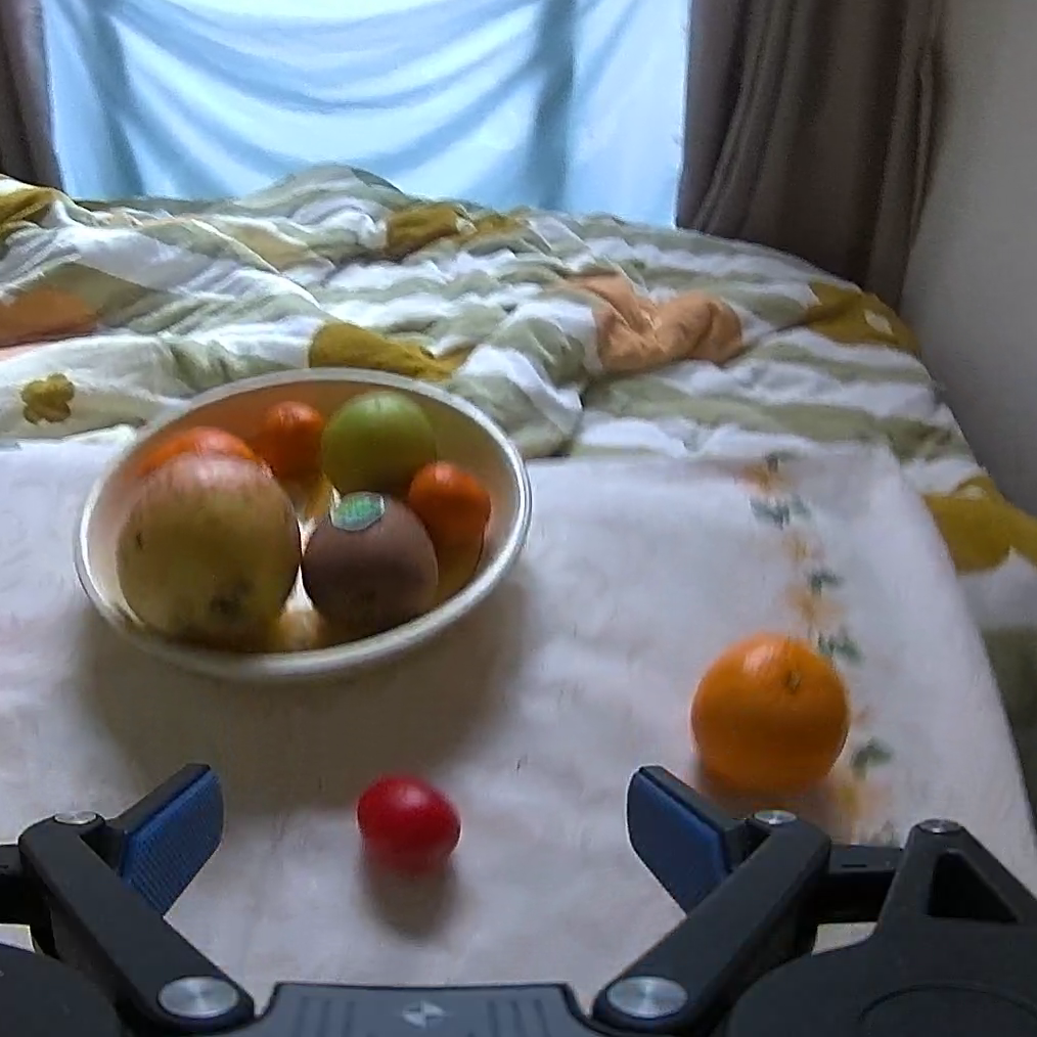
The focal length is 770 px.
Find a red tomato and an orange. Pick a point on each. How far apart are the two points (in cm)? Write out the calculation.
Red tomato: at (407, 822), depth ≈ 22.2 cm
Orange: at (770, 712), depth ≈ 22.4 cm
Difference in the image plane ≈ 12.0 cm
Depth difference = 22.4 - 22.2 = 0.2 cm
Straight-line distance = √(difference in the image plane² + depth difference²) = √(12.0² + 0.2²) = 12.0 cm
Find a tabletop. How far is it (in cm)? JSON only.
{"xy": [615, 602], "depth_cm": 31.1}
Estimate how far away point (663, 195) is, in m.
1.306
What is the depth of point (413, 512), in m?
0.308
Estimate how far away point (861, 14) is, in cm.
80.3
